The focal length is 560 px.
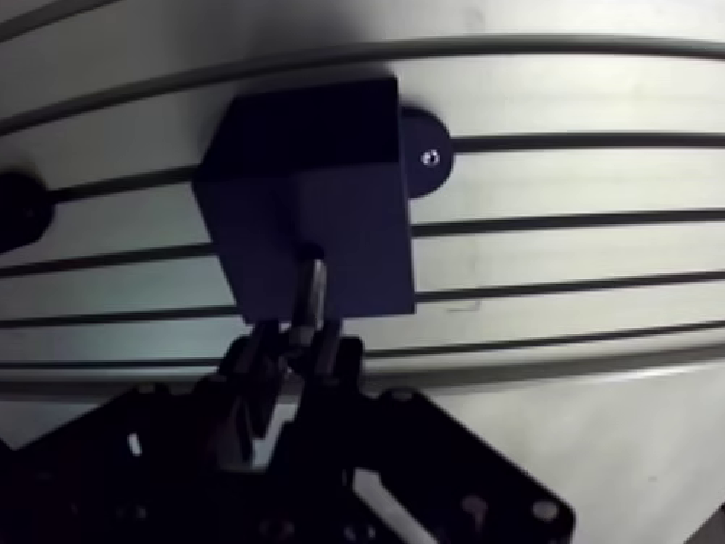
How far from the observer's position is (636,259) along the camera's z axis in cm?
29.6

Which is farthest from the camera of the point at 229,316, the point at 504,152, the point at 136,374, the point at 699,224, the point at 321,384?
the point at 136,374

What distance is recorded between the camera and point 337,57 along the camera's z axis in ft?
0.752

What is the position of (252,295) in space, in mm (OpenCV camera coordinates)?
(-45, 10, 223)

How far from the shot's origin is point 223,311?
34.7cm

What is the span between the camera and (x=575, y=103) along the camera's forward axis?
0.232m

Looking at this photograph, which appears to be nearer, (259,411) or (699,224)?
(259,411)

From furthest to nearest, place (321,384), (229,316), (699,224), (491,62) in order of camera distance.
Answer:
(229,316), (699,224), (491,62), (321,384)

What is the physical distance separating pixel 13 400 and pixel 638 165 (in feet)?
1.652

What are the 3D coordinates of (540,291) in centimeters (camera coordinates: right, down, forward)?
(10.6, 1.1, 31.9)

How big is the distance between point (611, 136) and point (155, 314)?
0.294 meters

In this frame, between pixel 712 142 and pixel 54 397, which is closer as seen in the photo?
pixel 712 142

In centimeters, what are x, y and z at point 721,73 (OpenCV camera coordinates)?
(16.9, -9.7, 21.1)

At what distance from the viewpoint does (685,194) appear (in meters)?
0.262

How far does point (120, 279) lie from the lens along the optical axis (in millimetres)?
323

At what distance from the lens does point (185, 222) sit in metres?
0.291

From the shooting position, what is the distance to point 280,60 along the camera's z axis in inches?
9.12

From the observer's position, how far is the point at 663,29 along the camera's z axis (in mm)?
201

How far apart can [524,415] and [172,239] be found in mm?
277

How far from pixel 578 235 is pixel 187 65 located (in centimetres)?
21.7

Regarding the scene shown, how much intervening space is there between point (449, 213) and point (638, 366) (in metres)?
0.193

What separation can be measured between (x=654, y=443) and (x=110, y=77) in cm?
48.6

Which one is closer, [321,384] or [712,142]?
[321,384]
